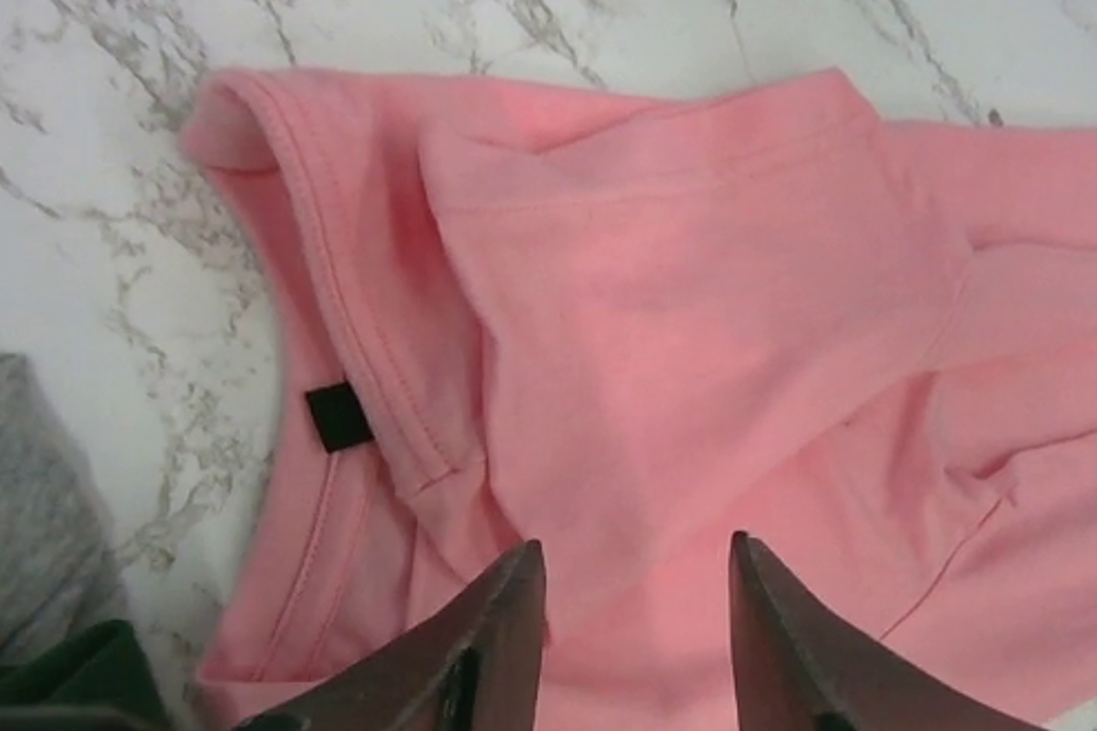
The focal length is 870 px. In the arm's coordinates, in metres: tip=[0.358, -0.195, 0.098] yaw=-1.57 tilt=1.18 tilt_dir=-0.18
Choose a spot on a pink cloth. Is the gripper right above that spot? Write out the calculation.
Pink cloth: pixel (1009, 378)
Where the gripper would land: (504, 604)
Offset right in the image ≈ 0.183 m
Offset up in the image ≈ 0.088 m
Image right, in the arm's axes = (cos(yaw), sin(yaw)) = (cos(-1.57), sin(-1.57)) = (0.001, -1.000)
Image up, in the arm's axes = (-sin(yaw), cos(yaw)) = (1.000, 0.001)
Move = offset right · image right + offset up · image up = 0.183 · (0.001, -1.000) + 0.088 · (1.000, 0.001) = (0.088, -0.183) m
Goal = tip + move = (0.358, -0.195) + (0.088, -0.183) = (0.446, -0.378) m
Length of the move = √(0.088² + (-0.183)²) = 0.203 m
Lined up (within 0.02 m)? 0.203 ≥ 0.02, so no
